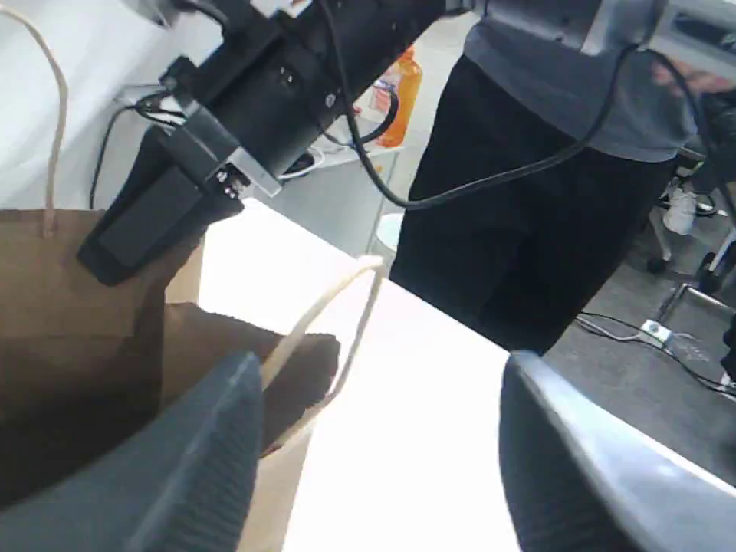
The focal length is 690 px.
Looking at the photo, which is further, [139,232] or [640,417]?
[640,417]

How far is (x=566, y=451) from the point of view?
3.57 inches

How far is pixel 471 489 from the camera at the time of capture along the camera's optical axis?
1.994 feet

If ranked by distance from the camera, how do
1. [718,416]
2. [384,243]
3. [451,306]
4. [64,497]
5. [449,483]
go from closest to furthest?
[64,497] → [449,483] → [451,306] → [384,243] → [718,416]

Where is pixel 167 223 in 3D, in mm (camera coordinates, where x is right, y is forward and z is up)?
(-81, 279, 21)

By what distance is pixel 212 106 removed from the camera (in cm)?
26.3

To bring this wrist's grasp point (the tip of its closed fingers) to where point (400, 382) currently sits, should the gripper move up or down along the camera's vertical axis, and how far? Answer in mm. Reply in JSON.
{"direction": "down", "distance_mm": 85}

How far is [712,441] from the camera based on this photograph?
2.148 m

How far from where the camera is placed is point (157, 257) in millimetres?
295

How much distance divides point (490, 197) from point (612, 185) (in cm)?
14.3

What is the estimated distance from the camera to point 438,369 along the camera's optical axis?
0.740 metres

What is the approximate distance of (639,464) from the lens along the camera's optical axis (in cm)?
8.2

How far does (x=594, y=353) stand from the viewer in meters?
2.419

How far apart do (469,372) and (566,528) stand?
0.666 metres

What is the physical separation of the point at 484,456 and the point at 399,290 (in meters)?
0.270

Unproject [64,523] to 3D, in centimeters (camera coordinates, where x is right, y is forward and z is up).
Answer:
(-2.8, 6.7, -2.3)

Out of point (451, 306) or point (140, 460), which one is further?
point (451, 306)

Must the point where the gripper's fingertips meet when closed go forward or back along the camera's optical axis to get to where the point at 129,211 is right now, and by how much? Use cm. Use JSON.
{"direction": "forward", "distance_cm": 15.6}

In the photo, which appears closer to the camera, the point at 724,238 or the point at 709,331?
the point at 709,331

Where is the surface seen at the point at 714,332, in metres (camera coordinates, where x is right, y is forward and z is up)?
(1.382, 2.779, -0.223)

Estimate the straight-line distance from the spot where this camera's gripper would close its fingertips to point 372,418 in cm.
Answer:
53.8

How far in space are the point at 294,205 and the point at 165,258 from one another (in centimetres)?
129.4

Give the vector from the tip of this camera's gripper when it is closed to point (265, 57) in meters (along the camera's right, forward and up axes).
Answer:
(-0.043, 0.140, 0.107)

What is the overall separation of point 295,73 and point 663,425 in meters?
2.179

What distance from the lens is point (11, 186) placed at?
1260 mm

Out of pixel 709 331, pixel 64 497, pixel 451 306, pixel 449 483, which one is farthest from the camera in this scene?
pixel 709 331

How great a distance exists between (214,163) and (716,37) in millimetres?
226
